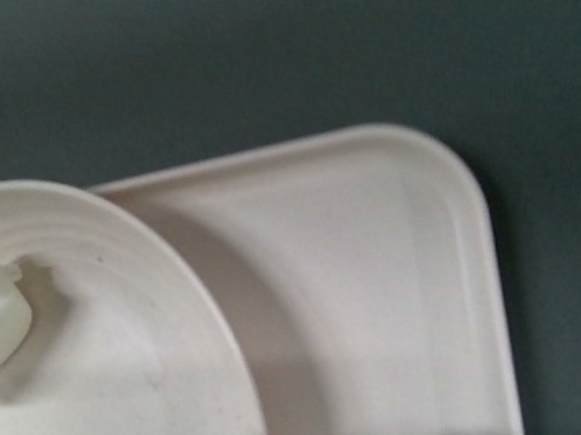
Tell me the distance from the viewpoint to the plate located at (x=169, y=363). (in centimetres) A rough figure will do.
23 centimetres
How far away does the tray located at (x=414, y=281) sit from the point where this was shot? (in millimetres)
213 millimetres
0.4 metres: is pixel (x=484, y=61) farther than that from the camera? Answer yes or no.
No
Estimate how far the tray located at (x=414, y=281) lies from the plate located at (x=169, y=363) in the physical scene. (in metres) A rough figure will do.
0.09 metres
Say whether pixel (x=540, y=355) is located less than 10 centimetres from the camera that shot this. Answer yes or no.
No
